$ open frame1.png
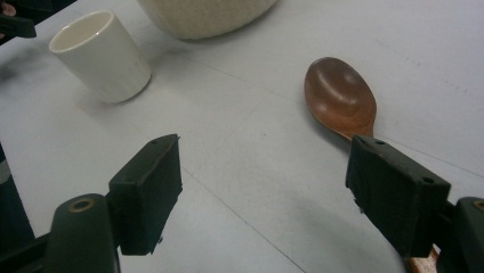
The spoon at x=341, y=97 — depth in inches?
About 6.3 in from the camera.
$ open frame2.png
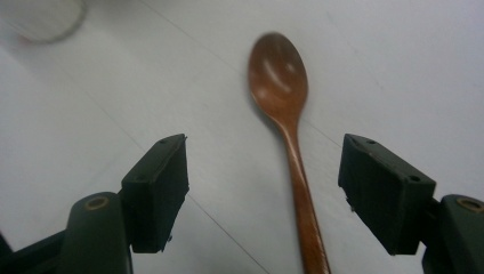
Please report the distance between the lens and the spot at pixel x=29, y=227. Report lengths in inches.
Estimated at 6.8 in.
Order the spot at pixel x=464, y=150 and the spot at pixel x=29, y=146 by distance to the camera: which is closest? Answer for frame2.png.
The spot at pixel x=464, y=150 is in front.
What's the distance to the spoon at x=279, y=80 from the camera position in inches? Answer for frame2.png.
Close to 6.8 in.
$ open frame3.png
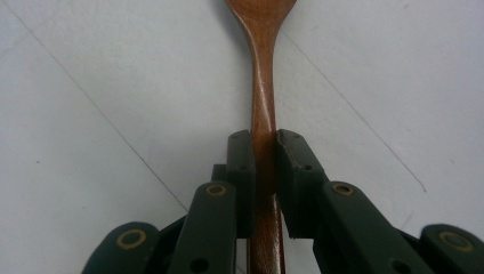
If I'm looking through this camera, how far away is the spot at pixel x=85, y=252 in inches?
4.7 in or so.
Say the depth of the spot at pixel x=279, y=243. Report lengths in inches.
Estimated at 3.5 in.
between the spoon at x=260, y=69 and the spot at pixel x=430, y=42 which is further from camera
The spot at pixel x=430, y=42, by depth.
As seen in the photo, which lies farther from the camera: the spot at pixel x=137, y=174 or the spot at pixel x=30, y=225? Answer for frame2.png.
It's the spot at pixel x=30, y=225.
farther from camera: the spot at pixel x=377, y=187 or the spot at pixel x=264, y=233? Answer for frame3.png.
The spot at pixel x=377, y=187, it's more distant.
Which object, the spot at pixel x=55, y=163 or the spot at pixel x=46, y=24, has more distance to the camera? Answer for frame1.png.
The farther one is the spot at pixel x=46, y=24.
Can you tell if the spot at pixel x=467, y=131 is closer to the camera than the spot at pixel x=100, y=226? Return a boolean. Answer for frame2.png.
False
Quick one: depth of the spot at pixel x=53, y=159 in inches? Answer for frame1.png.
Roughly 9.1 in.
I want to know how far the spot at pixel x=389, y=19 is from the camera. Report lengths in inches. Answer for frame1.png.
Somewhere near 8.6 in.
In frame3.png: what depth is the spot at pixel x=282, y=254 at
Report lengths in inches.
About 3.5 in.
